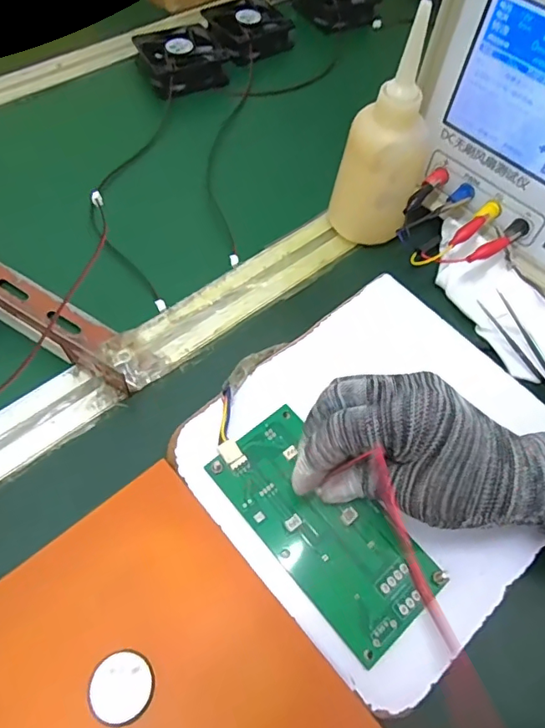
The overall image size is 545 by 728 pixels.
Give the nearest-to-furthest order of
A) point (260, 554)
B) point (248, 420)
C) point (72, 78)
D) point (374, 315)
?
1. point (260, 554)
2. point (248, 420)
3. point (374, 315)
4. point (72, 78)

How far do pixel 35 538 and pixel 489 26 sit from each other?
424 mm

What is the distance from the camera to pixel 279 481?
11.66 inches

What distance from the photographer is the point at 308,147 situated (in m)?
0.55

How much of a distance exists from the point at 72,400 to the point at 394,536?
221 millimetres

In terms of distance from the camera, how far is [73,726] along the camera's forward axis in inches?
9.00

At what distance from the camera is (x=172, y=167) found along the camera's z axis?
0.52 metres

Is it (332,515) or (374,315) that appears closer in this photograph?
(332,515)

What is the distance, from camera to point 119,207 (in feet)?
1.66

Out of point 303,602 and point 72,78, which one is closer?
point 303,602

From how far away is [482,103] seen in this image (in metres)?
0.35

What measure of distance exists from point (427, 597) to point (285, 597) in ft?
0.25

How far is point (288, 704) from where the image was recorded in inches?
9.57

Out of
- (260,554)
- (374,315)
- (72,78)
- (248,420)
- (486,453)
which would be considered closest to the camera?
(486,453)

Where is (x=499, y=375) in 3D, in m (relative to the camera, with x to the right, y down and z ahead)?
(0.155, 0.008, 0.345)

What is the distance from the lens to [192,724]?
0.771 feet

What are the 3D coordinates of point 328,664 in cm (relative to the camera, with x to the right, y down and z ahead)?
(2.8, 14.9, 25.0)

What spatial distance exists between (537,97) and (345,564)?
0.31 metres

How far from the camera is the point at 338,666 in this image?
0.25 metres

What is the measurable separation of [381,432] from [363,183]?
21.6 cm

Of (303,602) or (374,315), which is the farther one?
(374,315)

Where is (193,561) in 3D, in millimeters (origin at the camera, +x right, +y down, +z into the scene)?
(-43, 106, 272)

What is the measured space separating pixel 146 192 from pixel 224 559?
0.39 meters
